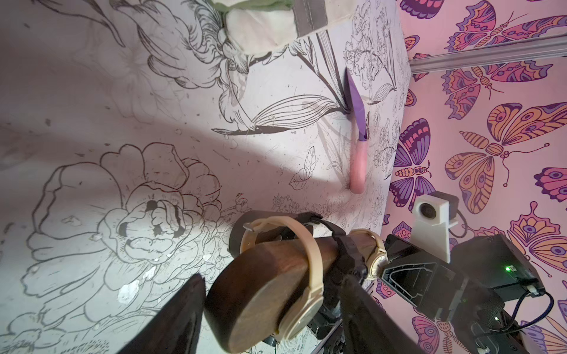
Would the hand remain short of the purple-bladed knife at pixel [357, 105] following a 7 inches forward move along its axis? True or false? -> true
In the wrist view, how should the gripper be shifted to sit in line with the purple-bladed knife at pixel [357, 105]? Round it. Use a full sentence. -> Lining up the fingers on the purple-bladed knife at pixel [357, 105] means moving them 5 inches right and 1 inch up.
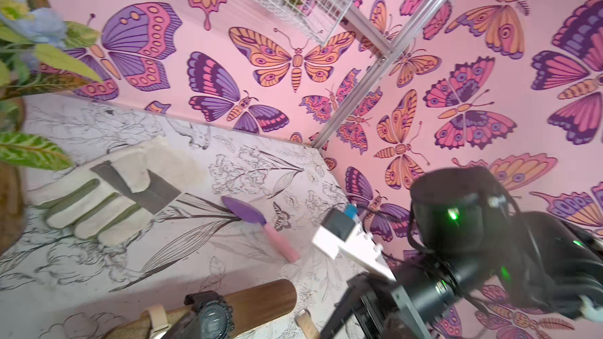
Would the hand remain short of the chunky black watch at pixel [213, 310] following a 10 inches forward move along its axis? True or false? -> false
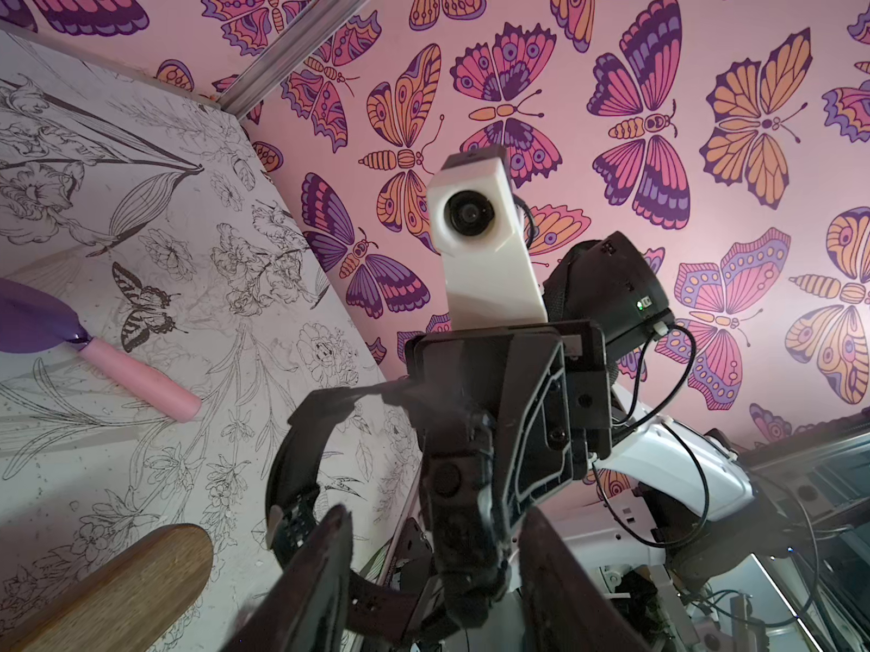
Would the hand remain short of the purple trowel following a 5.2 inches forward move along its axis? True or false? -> true
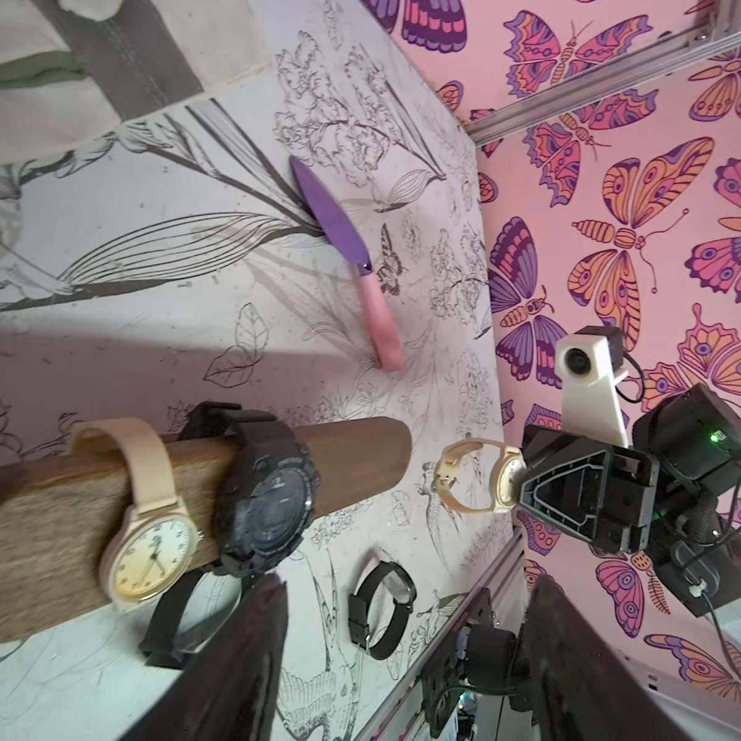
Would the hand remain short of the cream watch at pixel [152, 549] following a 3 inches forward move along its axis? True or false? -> false
